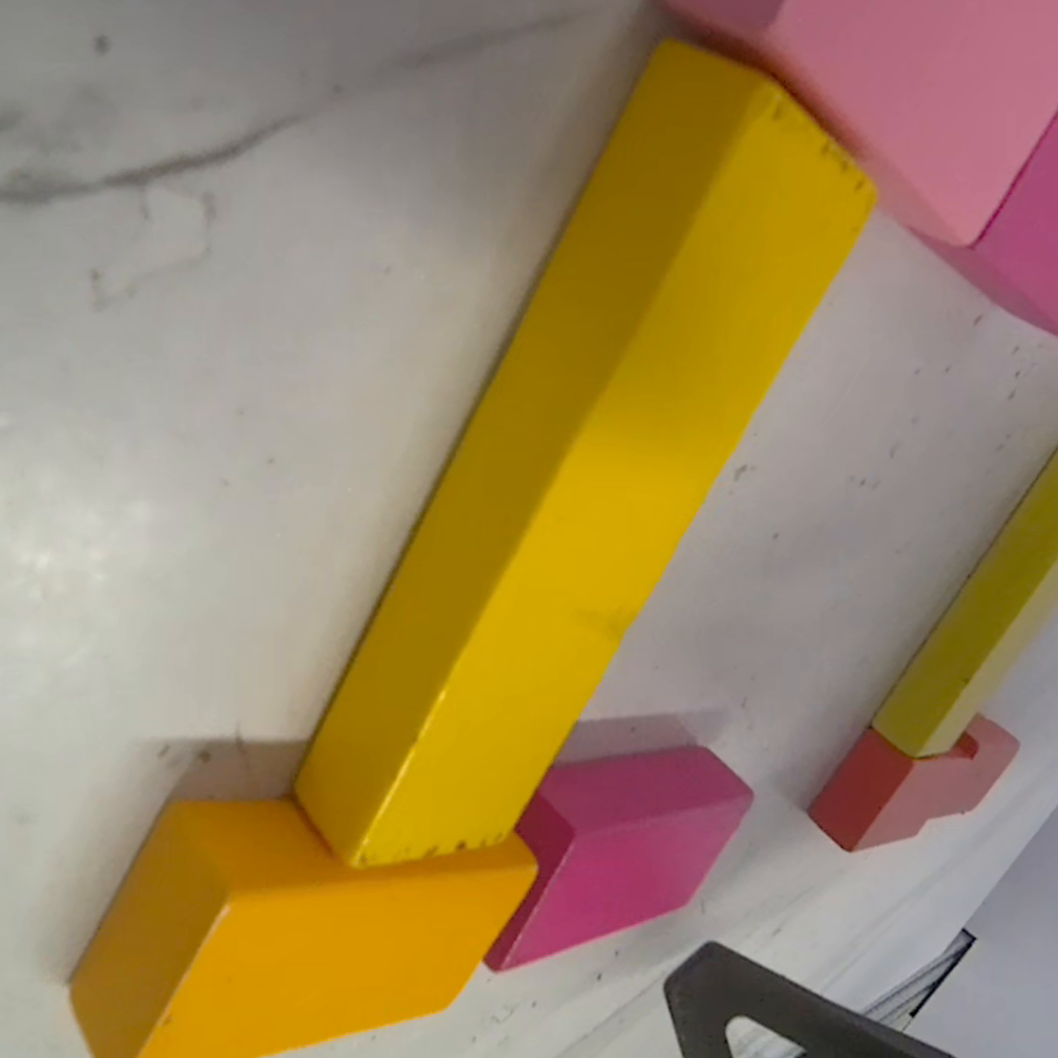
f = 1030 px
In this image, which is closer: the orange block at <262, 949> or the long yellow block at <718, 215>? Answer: long yellow block
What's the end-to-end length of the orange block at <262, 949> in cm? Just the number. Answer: 6.1
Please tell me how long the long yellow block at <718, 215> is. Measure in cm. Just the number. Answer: 9.0
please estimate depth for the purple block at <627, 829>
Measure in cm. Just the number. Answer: 16.7
